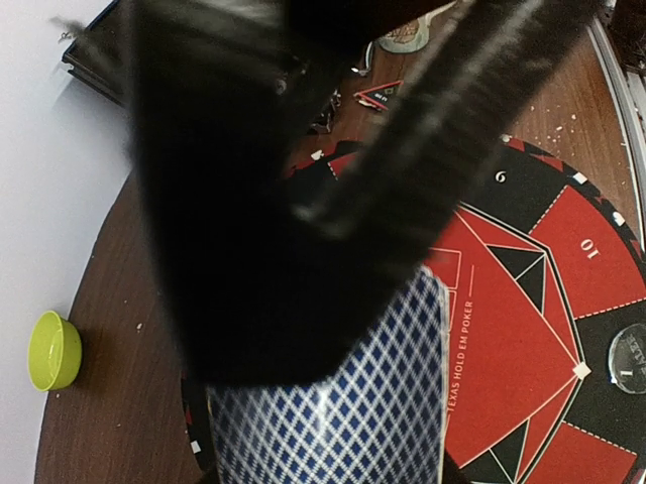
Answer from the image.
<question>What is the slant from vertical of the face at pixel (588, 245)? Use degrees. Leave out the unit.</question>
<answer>90</answer>
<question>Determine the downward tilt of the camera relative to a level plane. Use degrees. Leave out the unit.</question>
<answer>60</answer>
